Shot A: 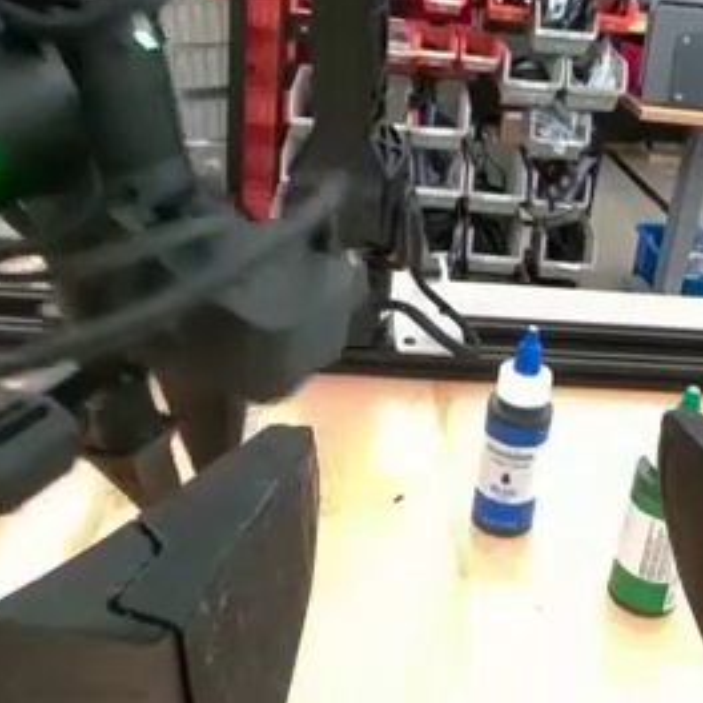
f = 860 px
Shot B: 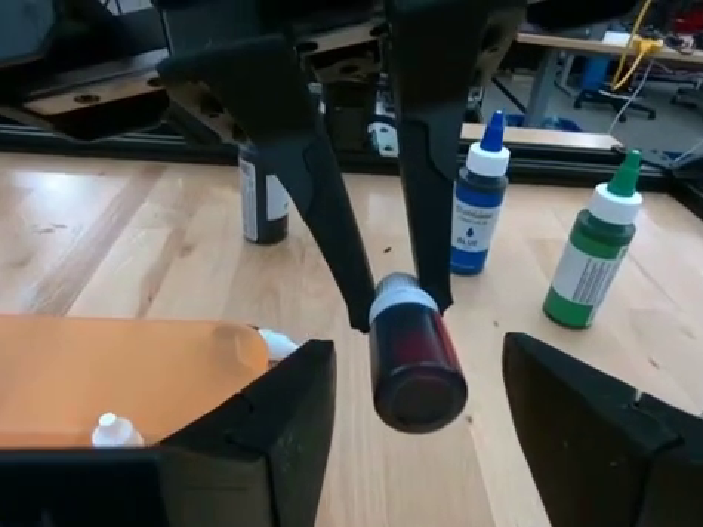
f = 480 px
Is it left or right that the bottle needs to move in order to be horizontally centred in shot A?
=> left
